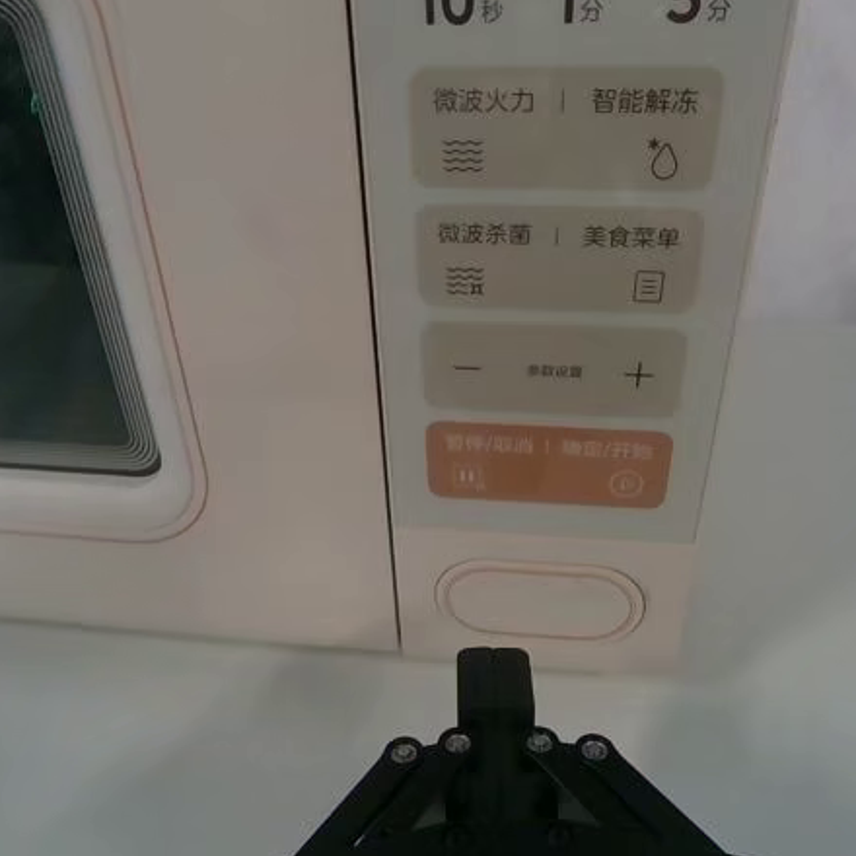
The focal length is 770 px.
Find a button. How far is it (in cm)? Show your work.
Pixel: (487, 368)
Opposite edges: (424, 366), (682, 374)
Apparent size = sqrt((682 - 424)^2 + (374 - 366)^2) = 258 px
Actual size ≈ 5.8 cm
Depth = focal length * actual size / apparent size = 770 * 5.8 / 258 = 17.3 cm
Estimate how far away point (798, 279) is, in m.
0.51
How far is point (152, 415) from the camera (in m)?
0.20
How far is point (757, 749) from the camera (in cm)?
21.8
